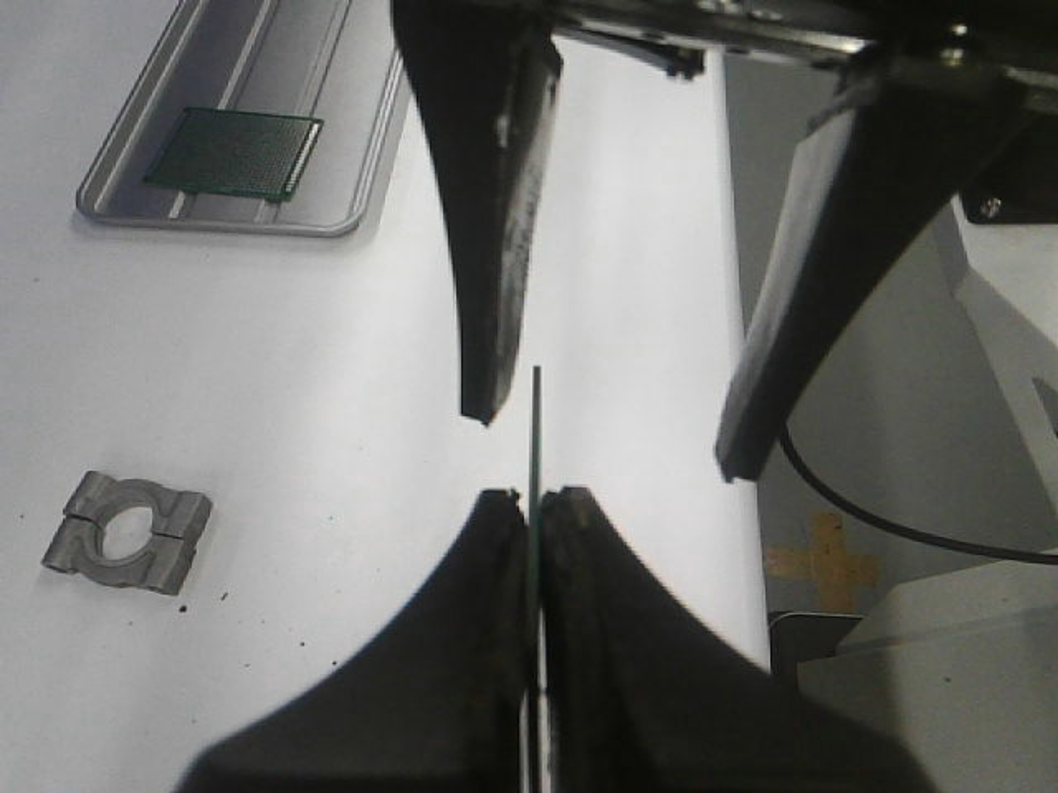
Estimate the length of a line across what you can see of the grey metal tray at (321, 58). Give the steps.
Real span ≈ 15.1 cm
Edges: (124, 106), (400, 120)
Span in pixels = √((400 − 124)² + (120 − 106)²) = 276 px
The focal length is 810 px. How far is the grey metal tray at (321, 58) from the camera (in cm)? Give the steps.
Depth = focal length × real span ÷ span in pixels = 810 × 15.1 ÷ 276 = 44.3 cm
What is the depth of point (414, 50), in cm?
12.2
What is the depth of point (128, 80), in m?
0.474
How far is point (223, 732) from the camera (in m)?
0.281
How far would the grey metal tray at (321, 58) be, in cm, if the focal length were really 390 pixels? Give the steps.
Depth = focal length × real span ÷ span in pixels = 390 × 15.1 ÷ 276 = 21.3 cm
